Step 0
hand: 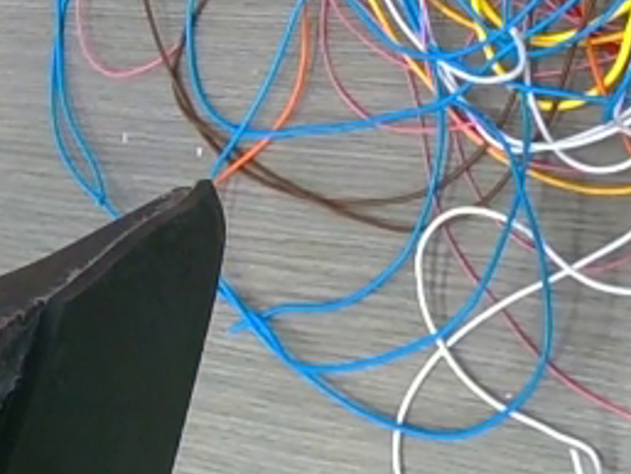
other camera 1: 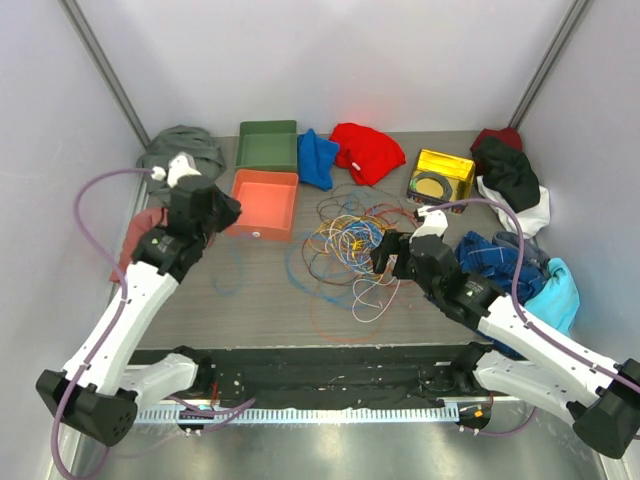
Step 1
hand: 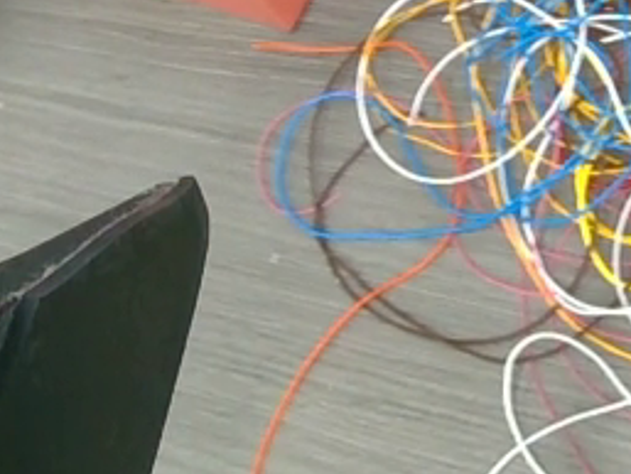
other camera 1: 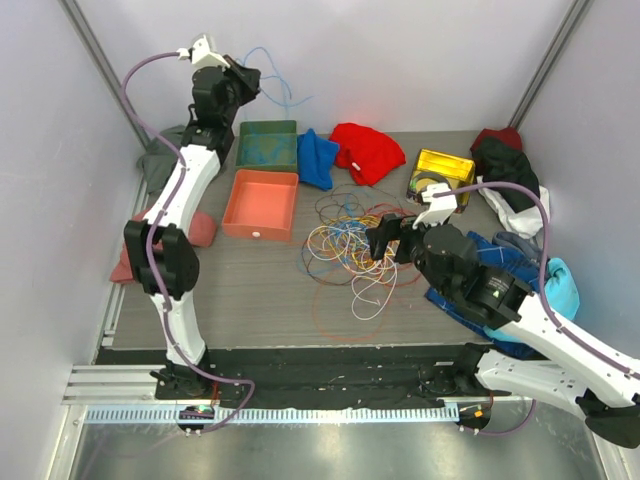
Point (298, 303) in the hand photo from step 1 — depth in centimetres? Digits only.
46.5
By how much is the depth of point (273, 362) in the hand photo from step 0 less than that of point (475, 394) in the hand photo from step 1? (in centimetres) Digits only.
7.2
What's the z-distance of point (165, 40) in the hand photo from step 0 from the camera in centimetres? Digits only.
37.5
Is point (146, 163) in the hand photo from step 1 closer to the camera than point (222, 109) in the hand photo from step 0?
No.
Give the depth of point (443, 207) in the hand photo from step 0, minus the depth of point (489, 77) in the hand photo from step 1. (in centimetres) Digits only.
-13.2
